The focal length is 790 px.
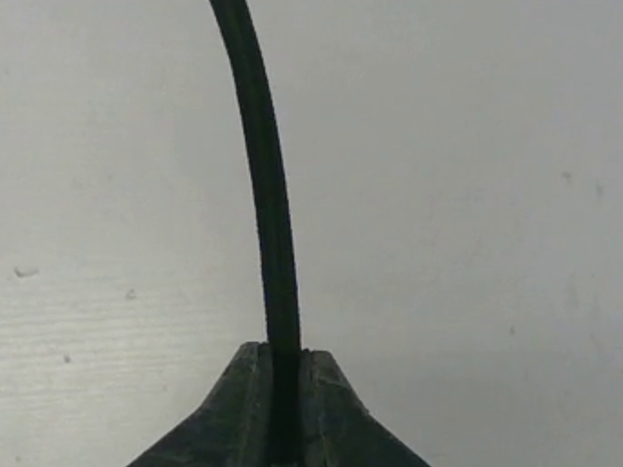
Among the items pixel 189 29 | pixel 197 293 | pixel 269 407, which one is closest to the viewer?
pixel 269 407

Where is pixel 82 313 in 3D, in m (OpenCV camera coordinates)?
(-0.101, 0.035, 0.345)

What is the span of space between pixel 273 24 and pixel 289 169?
0.072 meters

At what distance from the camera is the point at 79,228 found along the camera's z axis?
1.157 ft

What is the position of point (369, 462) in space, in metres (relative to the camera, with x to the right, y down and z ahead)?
(0.006, 0.026, 0.087)

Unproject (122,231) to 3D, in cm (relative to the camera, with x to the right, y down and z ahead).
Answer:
(-8.5, -0.1, 35.5)

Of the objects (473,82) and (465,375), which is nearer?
(465,375)

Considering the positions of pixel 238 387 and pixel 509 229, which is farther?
pixel 509 229

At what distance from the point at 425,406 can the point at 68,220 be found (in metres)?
0.182

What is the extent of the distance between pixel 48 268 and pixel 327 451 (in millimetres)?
284

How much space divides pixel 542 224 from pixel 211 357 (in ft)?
0.553

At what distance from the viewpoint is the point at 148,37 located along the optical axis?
374mm

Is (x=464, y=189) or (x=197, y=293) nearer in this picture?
(x=197, y=293)

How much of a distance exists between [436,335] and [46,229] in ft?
0.601

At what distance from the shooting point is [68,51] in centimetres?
36.8

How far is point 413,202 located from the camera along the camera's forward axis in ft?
1.227

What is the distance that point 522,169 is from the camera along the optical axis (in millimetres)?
384

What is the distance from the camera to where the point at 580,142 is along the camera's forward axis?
39.0 cm

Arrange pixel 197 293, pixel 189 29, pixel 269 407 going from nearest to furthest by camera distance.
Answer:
pixel 269 407 < pixel 197 293 < pixel 189 29

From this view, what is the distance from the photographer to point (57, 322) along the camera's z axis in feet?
1.127

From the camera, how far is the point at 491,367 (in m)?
0.363

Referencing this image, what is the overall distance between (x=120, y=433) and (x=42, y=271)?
0.260ft

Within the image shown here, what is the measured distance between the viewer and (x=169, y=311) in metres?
0.351
